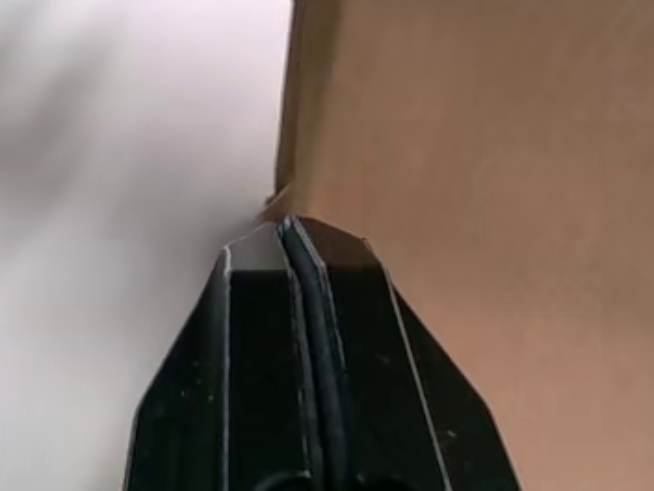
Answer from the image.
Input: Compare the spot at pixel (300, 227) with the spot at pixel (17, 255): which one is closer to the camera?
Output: spot at pixel (300, 227)
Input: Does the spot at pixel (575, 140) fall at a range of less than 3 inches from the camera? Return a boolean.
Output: False
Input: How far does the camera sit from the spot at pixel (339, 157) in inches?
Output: 3.9
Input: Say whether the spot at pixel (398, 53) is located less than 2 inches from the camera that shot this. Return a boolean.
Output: False
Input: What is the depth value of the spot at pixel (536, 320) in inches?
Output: 4.4
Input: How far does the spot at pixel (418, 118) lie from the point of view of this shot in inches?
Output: 3.8
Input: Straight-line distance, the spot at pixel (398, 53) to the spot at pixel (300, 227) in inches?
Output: 1.1
